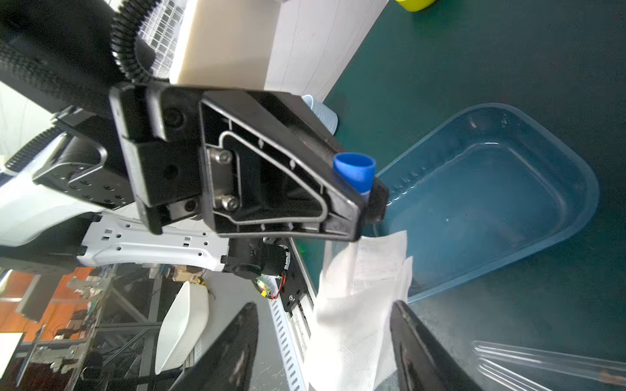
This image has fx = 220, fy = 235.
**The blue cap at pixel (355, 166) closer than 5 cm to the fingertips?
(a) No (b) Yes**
(a)

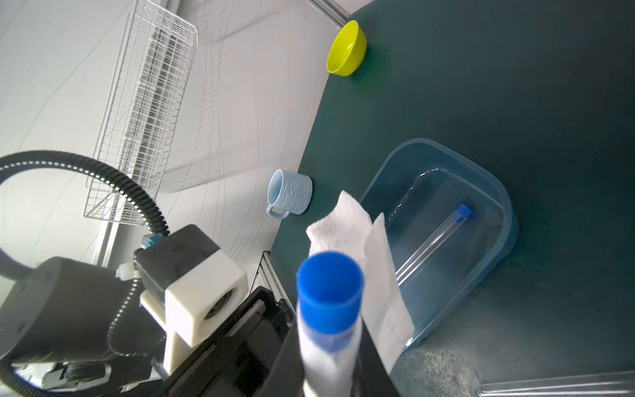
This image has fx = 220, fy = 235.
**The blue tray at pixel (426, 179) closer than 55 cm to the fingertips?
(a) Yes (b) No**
(a)

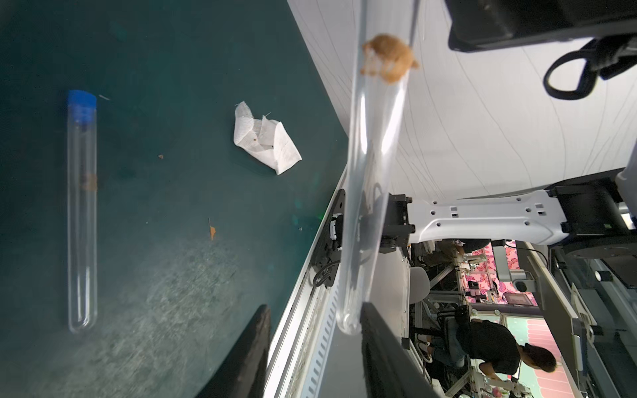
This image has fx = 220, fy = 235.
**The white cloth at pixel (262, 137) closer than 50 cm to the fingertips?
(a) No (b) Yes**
(b)

